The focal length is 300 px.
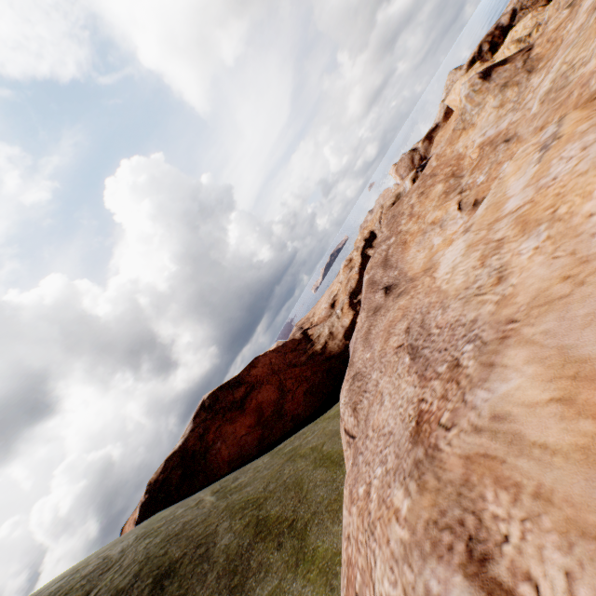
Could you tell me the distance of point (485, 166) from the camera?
16.7 m

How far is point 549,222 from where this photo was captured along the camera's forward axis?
704cm

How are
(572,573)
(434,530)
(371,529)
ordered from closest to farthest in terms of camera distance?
(572,573) < (434,530) < (371,529)

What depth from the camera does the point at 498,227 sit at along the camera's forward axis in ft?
29.3

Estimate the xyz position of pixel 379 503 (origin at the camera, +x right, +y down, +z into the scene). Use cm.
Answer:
(159, 401, 582)

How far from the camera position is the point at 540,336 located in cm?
524

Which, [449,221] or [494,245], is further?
[449,221]

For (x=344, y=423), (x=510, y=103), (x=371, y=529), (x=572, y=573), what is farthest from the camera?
(x=510, y=103)

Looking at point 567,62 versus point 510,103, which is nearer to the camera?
point 567,62

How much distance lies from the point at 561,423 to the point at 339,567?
6.76m

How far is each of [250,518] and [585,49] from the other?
23285 mm

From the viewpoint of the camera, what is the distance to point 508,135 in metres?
16.3

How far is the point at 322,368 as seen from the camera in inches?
1109

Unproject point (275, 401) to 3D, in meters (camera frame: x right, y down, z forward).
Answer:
(-2.02, 9.18, 26.36)

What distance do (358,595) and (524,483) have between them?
4156 mm

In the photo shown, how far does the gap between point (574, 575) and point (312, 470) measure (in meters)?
10.8

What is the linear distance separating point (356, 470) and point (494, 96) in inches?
1013

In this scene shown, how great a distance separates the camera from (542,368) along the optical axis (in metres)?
4.79

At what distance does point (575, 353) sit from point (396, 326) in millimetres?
7603

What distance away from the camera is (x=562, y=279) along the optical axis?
226 inches

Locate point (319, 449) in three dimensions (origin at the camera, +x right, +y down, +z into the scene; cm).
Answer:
(101, 700, 1379)

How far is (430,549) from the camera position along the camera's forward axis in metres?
4.07

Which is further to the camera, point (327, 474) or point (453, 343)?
point (327, 474)
